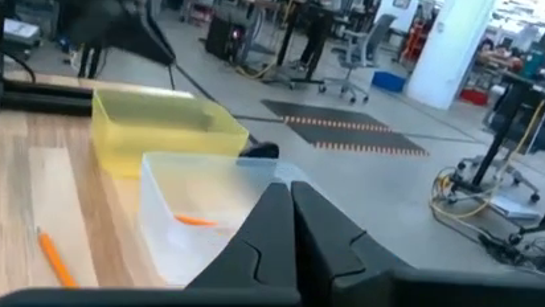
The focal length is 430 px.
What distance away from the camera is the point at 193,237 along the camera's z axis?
1.152 feet

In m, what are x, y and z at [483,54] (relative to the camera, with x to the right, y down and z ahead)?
(2.615, -1.237, 5.537)

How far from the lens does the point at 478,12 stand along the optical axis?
201.63 inches

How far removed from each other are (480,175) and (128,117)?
332.1cm

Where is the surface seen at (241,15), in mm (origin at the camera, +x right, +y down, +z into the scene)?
(-364, -1581, 4835)

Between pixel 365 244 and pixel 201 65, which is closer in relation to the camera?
pixel 365 244

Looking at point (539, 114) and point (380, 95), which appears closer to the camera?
point (539, 114)

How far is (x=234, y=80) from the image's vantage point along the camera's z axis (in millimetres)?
4614

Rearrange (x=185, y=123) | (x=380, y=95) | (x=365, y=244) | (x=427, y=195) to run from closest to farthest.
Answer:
(x=365, y=244)
(x=185, y=123)
(x=427, y=195)
(x=380, y=95)

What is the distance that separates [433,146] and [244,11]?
2513mm

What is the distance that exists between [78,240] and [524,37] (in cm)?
587.0

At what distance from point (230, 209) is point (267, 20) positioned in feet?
16.104

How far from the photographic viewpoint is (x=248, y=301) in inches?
1.39

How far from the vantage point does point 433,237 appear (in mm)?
2706

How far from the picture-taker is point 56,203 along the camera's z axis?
0.410 meters

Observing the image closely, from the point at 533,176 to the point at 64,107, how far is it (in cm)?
422.1

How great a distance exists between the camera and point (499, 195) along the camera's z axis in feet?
11.346

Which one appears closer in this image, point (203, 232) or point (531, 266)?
point (203, 232)

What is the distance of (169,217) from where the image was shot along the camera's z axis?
344mm

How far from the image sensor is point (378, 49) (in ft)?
18.624

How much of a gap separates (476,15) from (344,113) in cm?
202.5

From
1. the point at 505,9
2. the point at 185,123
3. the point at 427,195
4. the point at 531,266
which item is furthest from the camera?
the point at 505,9

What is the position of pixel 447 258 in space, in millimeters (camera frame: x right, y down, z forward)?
(973, 586, 2521)
